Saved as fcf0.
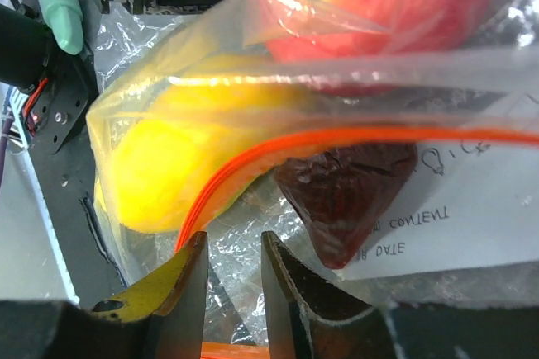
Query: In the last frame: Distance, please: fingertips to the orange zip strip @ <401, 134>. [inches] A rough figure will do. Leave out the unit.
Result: 3
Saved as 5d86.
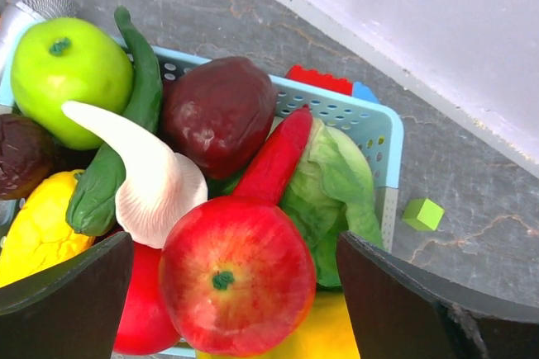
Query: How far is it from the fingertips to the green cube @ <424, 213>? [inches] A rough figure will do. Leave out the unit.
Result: 11
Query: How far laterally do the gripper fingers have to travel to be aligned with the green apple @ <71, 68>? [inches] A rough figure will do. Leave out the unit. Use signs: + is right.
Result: -4
